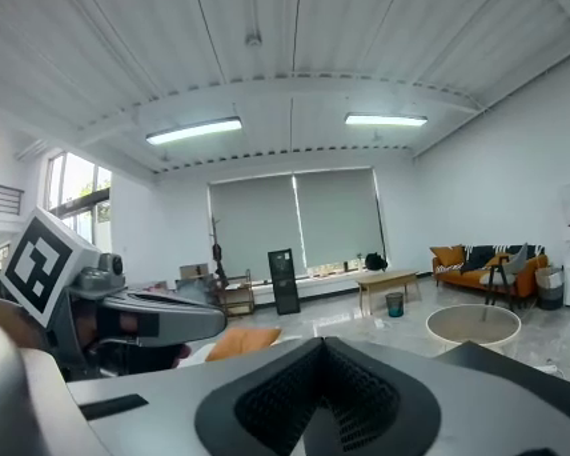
Q1. Where along the depth axis is the point at 328,259, counting from the camera? Use m. Round it.
A1. 3.8 metres

Q2. What depth does the camera see the point at 452,150 at? Use m. Round it.
A2. 2.6 metres

Q3. Relative to the camera, is the point at 385,54 nearer than the point at 430,348?
A3. No

Q4. How much distance lies between the point at 256,247 and the point at 325,118, point to point? Use m. Round it.
A4. 2.5 metres

Q5. Would you say the point at 325,118 lies more than 1.8 metres from where the camera is?
A5. Yes

